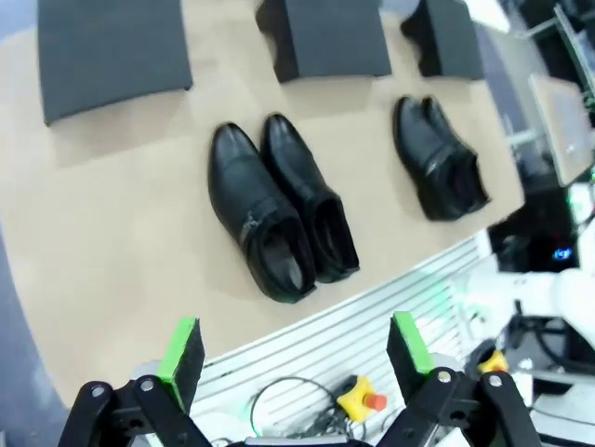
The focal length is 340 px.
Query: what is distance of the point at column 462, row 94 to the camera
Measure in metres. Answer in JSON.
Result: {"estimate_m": 0.786}
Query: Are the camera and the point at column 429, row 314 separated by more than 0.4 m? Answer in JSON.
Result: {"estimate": true}
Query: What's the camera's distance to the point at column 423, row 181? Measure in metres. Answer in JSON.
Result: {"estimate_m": 0.616}
